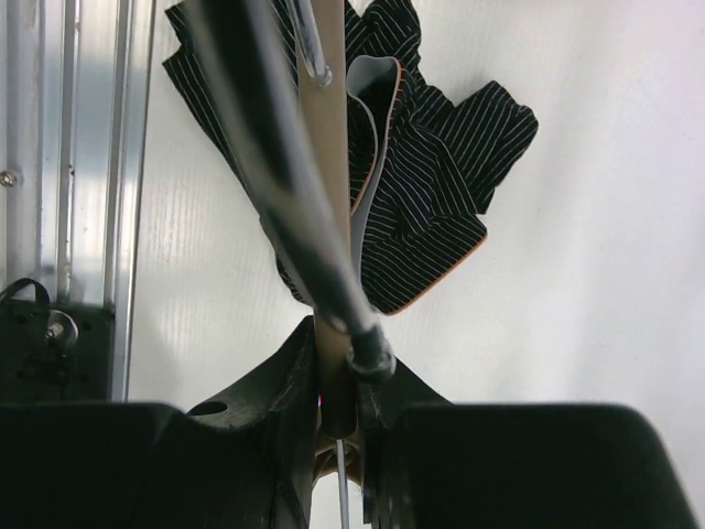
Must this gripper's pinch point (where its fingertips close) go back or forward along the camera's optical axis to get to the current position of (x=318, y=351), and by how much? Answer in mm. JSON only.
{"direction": "back", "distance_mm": 36}

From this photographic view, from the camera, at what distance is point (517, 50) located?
299 millimetres

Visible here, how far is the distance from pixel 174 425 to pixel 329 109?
75mm

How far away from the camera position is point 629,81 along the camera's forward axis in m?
0.317

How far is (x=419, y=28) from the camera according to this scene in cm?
26.8

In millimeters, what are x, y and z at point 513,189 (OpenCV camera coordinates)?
(119, -59, 324)

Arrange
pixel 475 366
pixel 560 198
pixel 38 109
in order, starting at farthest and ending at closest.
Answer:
1. pixel 475 366
2. pixel 560 198
3. pixel 38 109

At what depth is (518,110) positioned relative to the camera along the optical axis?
28.1 cm

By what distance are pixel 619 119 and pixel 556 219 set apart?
3.39 inches

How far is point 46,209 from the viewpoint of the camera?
0.915 feet

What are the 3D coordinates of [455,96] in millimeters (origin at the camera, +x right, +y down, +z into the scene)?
(70, -119, 300)

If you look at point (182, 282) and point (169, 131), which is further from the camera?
point (182, 282)

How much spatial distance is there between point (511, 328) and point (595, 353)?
85 mm

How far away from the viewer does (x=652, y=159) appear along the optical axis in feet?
1.099

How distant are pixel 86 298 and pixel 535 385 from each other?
14.02 inches

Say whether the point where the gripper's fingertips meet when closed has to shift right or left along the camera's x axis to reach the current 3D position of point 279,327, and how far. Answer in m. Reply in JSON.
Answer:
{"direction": "left", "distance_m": 0.051}

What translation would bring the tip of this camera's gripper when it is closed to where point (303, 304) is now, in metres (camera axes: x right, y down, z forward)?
(-0.033, 0.008, 0.172)

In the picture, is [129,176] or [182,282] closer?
[129,176]

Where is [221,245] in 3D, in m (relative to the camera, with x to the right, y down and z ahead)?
(-0.092, -0.016, 0.302)

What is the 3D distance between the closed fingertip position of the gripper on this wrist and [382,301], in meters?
0.156

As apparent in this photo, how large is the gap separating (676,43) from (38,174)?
0.451 metres

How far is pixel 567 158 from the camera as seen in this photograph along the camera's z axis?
0.324m

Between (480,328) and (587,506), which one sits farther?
(480,328)

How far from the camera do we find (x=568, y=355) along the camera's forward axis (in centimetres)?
36.8

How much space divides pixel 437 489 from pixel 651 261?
40.6 cm

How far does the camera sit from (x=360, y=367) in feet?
0.319

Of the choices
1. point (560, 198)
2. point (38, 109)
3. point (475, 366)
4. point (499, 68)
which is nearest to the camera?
point (38, 109)
